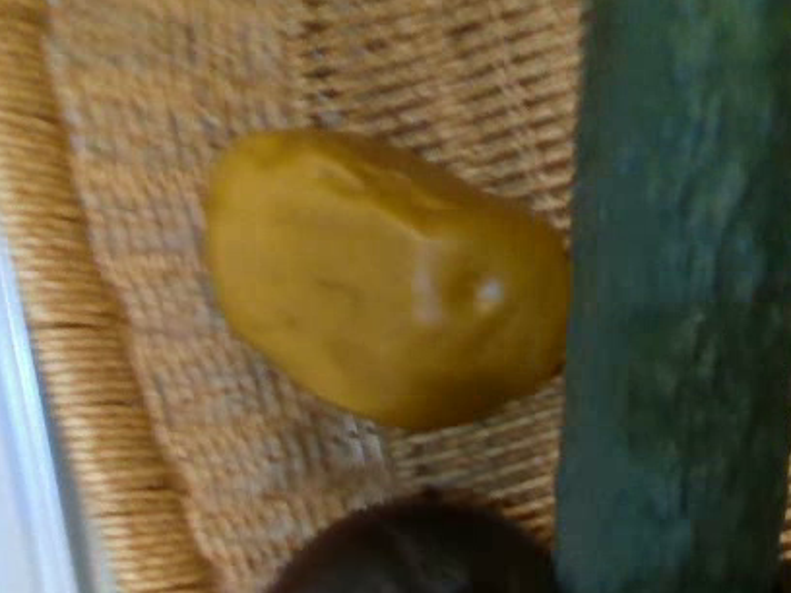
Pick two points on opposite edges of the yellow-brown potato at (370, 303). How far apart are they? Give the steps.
Physical size: about 6.0 cm
Endpoints: (326, 399), (435, 166)
Apparent size = sqrt((435 - 326)^2 + (399 - 166)^2) = 257 px
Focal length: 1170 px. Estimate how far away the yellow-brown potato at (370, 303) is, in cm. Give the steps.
Distance = focal length * physical size / apparent size = 1170 * 6.0 / 257 = 27.3 cm
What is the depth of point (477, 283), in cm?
25.3
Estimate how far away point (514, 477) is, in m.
0.304
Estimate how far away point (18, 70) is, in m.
0.274
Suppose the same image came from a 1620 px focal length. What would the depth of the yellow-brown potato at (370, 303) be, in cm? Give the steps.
Distance = focal length * physical size / apparent size = 1620 * 6.0 / 257 = 37.8 cm
